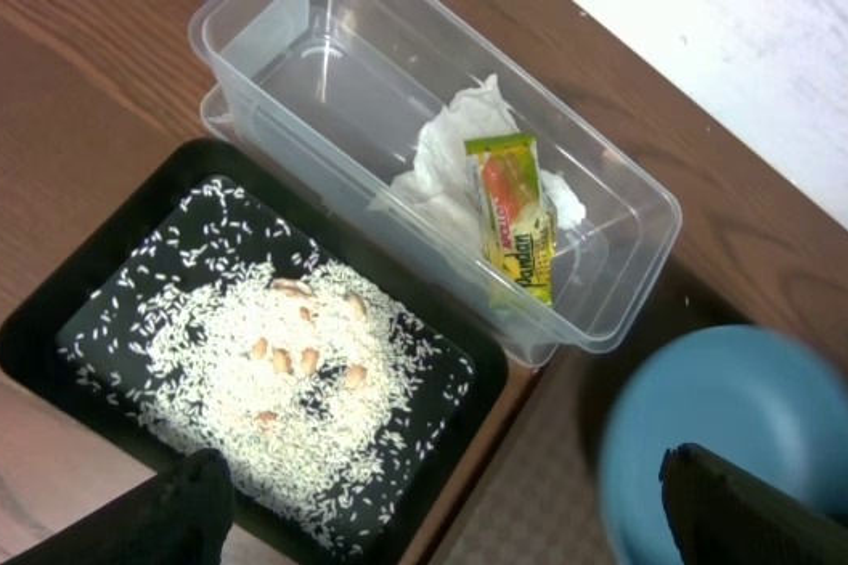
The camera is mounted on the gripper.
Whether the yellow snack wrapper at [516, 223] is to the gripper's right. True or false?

True.

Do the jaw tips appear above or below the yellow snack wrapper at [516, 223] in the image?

The jaw tips appear below the yellow snack wrapper at [516, 223] in the image.

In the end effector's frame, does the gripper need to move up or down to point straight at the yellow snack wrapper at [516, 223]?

Go down.

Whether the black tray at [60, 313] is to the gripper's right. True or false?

False.

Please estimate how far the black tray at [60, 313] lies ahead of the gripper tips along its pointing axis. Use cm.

About 21.8 cm along the axis.

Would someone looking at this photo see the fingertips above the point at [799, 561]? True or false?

True.

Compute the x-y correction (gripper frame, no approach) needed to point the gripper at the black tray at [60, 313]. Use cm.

Go 24.6 cm left and 8.7 cm down.

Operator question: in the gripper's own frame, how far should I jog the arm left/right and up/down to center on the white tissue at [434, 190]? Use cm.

It's 0.8 cm left and 3.6 cm down.

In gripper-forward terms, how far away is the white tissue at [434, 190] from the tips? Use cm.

Close to 32.7 cm.

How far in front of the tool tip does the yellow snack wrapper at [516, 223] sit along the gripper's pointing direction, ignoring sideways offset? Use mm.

Estimated 309 mm.

